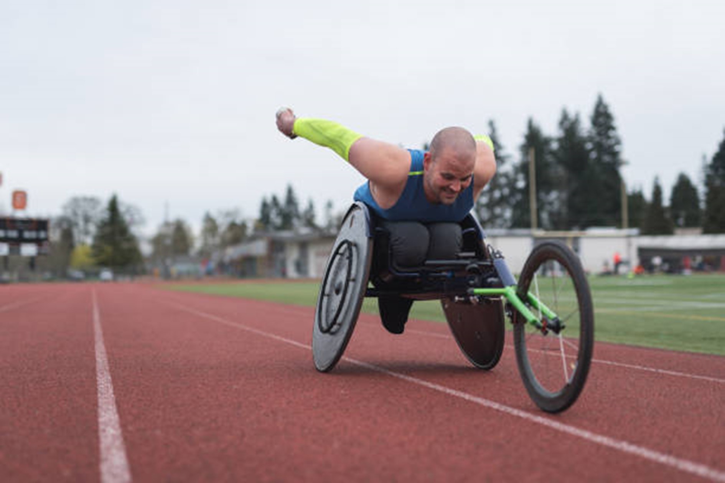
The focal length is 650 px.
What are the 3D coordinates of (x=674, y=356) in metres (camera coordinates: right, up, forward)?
(3.25, -1.20, 6.72)

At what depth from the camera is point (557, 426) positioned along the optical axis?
3.38 m

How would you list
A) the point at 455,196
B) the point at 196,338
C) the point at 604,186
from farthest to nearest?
the point at 604,186
the point at 196,338
the point at 455,196

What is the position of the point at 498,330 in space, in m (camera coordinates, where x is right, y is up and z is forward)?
(1.07, -0.69, 5.05)

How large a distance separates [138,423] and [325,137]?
7.65ft

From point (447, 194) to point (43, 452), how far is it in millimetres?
2893

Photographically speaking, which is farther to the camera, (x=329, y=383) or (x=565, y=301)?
(x=329, y=383)

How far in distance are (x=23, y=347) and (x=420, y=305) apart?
12.1 meters

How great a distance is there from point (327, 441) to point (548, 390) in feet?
5.11

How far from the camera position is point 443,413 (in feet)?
12.3

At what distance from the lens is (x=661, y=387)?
15.5 ft

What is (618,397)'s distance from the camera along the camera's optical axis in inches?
168

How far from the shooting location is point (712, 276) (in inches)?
1377

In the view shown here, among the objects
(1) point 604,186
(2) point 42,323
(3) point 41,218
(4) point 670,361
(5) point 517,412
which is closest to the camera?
(5) point 517,412

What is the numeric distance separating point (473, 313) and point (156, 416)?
2.72 meters

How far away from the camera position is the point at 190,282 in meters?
68.4

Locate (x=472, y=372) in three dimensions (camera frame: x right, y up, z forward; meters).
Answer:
(0.92, -1.10, 5.41)

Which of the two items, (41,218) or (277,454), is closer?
(277,454)

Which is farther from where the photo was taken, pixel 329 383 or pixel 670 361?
pixel 670 361

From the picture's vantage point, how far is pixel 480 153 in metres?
4.71

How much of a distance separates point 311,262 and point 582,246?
27.4 m

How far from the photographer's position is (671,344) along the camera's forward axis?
26.7 feet

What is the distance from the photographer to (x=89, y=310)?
56.3 ft
